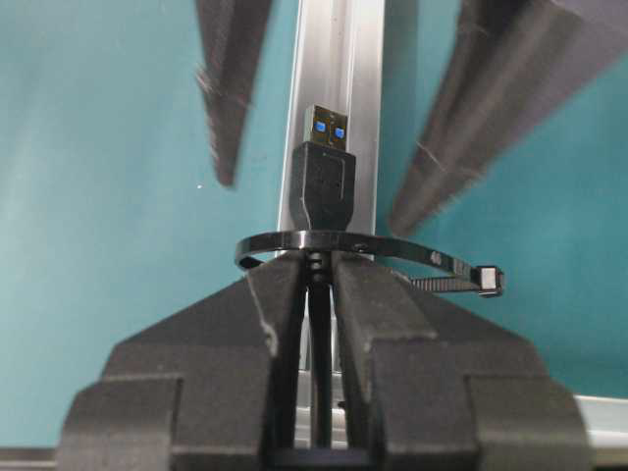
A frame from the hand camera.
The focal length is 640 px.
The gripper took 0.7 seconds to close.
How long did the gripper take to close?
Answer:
The gripper took 0.7 seconds to close.
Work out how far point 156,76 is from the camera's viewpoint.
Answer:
About 24.3 cm
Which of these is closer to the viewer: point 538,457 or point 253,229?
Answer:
Point 538,457
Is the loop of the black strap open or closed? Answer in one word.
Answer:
Closed
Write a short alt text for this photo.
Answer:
Gripper holding a black USB cable
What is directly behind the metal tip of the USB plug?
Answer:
A silver metal bar
